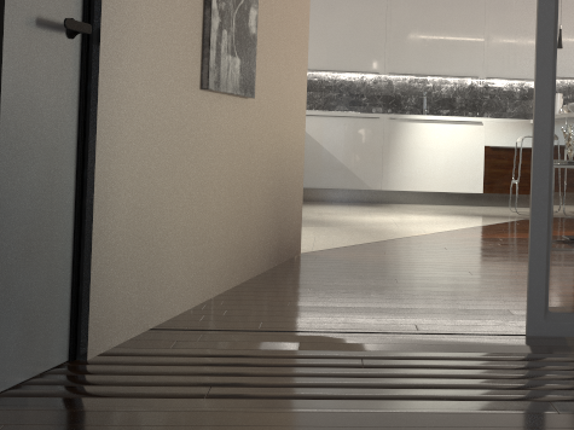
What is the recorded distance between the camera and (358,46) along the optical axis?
12072mm

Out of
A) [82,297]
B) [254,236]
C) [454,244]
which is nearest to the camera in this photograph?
[82,297]

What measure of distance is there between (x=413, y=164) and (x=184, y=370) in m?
8.83

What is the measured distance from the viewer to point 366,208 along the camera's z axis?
35.8 ft

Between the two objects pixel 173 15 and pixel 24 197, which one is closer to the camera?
pixel 24 197

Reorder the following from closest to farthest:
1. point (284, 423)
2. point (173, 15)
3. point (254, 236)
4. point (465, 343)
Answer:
point (284, 423) < point (465, 343) < point (173, 15) < point (254, 236)

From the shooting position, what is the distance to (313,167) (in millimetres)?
11837

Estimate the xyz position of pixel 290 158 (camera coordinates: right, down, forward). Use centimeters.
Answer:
(2, -31, 598)

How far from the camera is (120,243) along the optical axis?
3.50 m

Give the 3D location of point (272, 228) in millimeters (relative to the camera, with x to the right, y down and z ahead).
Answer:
(-69, 69, 5628)

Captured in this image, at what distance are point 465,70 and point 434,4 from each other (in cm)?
85

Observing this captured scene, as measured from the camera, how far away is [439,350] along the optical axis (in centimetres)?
347

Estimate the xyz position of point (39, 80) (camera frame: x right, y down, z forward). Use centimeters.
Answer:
(-65, -37, 298)

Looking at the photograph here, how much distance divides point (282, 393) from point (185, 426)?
0.40 m

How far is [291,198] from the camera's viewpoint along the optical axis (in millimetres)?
6073

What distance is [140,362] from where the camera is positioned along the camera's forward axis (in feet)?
10.7

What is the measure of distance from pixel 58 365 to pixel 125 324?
39cm

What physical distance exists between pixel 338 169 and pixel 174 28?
26.2 feet

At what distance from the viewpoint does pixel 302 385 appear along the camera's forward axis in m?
2.98

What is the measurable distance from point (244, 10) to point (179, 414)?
97.1 inches

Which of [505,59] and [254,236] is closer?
[254,236]

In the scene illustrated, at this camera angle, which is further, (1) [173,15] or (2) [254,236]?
(2) [254,236]

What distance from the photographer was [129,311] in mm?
3629
